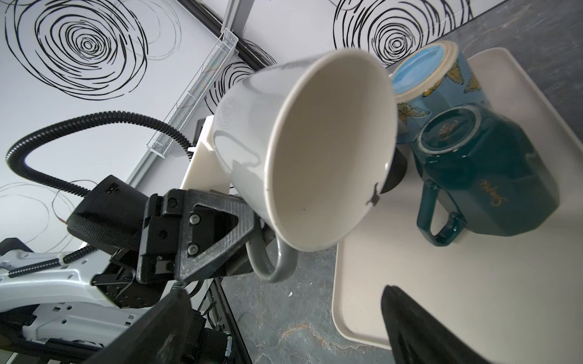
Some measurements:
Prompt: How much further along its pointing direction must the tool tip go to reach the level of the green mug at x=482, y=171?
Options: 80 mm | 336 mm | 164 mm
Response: 80 mm

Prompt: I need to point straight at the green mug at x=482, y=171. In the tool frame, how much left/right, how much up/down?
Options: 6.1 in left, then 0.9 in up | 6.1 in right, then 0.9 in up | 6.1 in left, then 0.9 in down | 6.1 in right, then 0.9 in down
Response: 6.1 in right, then 0.9 in up

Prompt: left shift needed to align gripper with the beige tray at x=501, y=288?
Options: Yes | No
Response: No

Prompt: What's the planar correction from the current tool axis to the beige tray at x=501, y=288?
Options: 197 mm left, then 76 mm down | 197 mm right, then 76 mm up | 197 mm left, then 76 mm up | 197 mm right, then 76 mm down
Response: 197 mm right, then 76 mm down

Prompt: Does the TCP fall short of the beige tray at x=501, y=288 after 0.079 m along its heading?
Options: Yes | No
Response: No

